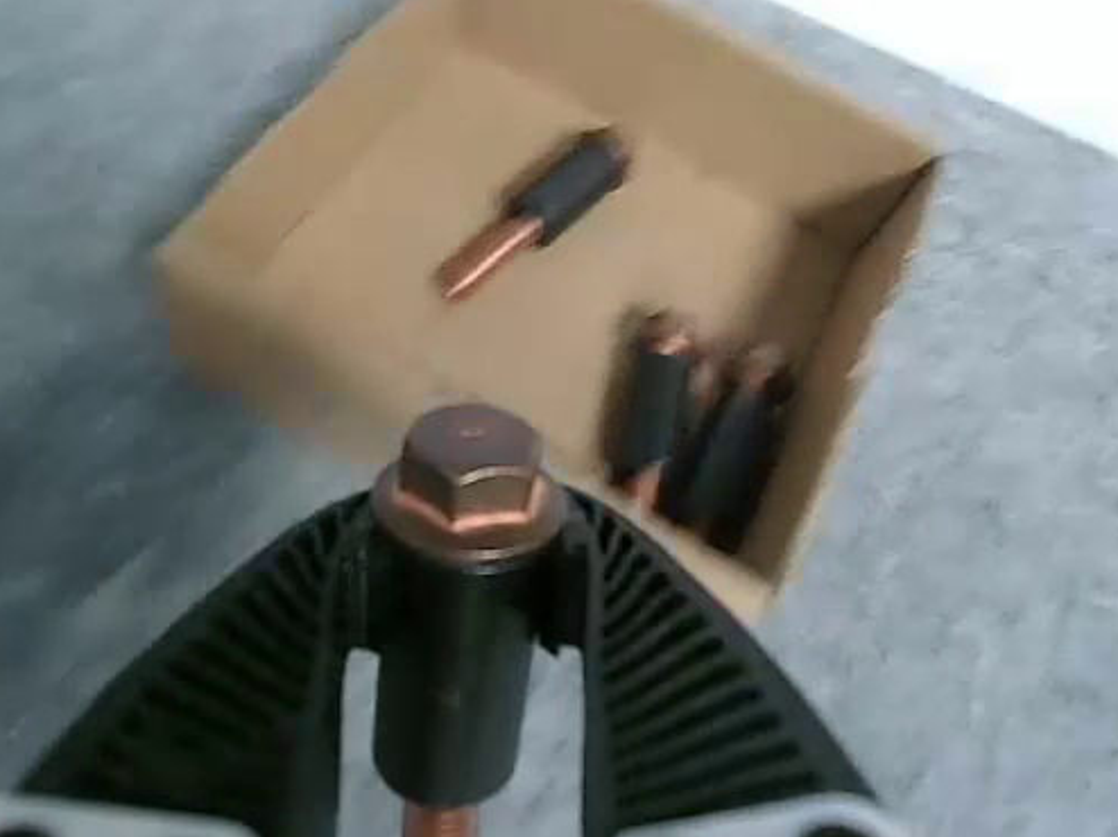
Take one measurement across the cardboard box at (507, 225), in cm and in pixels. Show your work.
Real span ≈ 15.8 cm
Edges: (281, 121), (858, 387)
Span in the image = √((858 − 281)² + (387 − 121)²) = 635 px
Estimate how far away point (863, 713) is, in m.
0.257
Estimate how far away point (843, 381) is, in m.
0.261
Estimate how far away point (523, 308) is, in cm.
29.7
